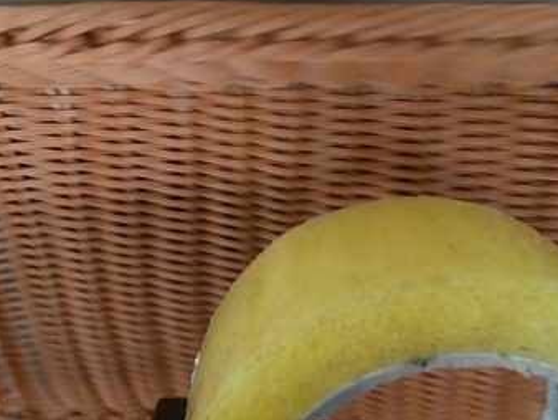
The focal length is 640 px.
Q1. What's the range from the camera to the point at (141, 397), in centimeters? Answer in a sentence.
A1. The camera sees the point at (141, 397) at a depth of 31.1 cm.

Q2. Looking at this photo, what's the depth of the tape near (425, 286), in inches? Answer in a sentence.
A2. The camera sees the tape near (425, 286) at a depth of 4.3 in.

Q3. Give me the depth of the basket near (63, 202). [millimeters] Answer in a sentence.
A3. Measured from the camera, the basket near (63, 202) is 257 mm away.

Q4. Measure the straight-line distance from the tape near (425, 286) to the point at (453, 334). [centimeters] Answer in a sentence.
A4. distance from the tape near (425, 286) to the point at (453, 334) is roughly 1.0 cm

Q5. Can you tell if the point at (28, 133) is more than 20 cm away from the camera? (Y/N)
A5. Y

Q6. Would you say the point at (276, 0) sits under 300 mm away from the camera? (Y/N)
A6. Y

